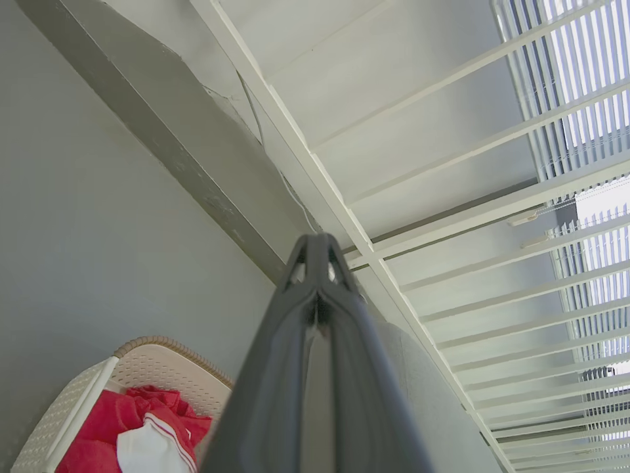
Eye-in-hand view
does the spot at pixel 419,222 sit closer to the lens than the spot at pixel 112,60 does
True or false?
false

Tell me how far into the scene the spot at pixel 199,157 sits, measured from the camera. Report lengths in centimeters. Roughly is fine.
69 cm

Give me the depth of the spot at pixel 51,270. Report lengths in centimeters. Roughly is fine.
43 cm

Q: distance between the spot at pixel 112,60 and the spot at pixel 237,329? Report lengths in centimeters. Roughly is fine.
59 cm

